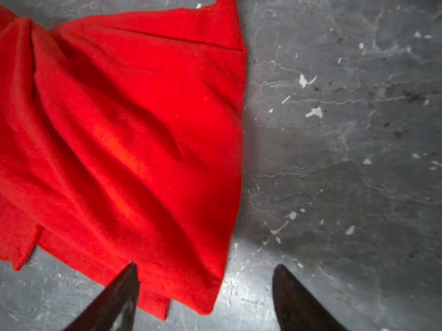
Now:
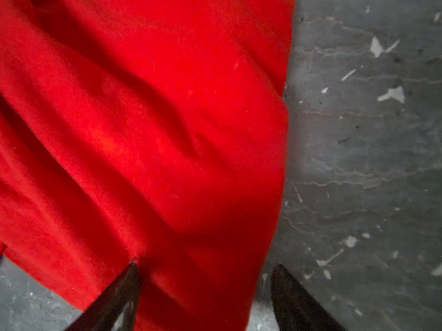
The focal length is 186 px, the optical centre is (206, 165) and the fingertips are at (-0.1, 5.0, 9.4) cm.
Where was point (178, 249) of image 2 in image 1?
[172, 227]
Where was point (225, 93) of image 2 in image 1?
[201, 116]
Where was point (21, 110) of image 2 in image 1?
[64, 133]
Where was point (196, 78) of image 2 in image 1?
[181, 106]
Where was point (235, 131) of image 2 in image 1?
[209, 141]
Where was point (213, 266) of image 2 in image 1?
[197, 238]
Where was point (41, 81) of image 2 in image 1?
[77, 113]
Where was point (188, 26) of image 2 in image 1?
[173, 72]
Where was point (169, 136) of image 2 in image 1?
[163, 146]
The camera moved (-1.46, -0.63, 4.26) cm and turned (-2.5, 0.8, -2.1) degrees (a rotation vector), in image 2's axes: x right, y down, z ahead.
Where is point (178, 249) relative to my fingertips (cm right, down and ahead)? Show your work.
In image 1: (172, 227)
Lens distortion: small
With the camera's turn undone = (172, 227) rotated by (2.5, -0.8, 2.1) degrees = (168, 217)
Parallax in y = 217 - 249 = -32 px
Pixels from centre = 217 - 165 = 52 px
Depth = (focal length * move down - pixels from centre * move ahead) / parallax = (186 * (-0.63) - 52 * 4.26) / (-32) = (-117.18 - 221.52) / (-32) = -338.7 / (-32) = 10.6 cm
Right of the camera: about -1.6 cm
Down from the camera: about 4.4 cm
Offset = (right, down, depth) - fingertips = (-1.6, 4.4, 10.6) - (-0.1, 5.0, 9.4) = (-1.5, -0.6, 1.2) cm
Between the fingers? maybe
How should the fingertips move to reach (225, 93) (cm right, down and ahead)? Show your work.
In image 1: (201, 116)
Lens distortion: small
With the camera's turn undone = (201, 116) rotated by (2.5, -0.8, 2.1) degrees = (200, 107)
Parallax in x = 200 - 225 = -25 px
Pixels from centre = 200 - 206 = -6 px
Depth = (focal length * move right - pixels from centre * move ahead) / parallax = (186 * (-1.46) - (-6) * 4.26) / (-25) = (-271.56 - (-25.56)) / (-25) = -246 / (-25) = 9.8 cm
Right of the camera: about 1.0 cm
Down from the camera: about -3.6 cm
Offset = (right, down, depth) - fingertips = (1.0, -3.6, 9.8) - (-0.1, 5.0, 9.4) = (1.1, -8.6, 0.4) cm
Between the fingers? no
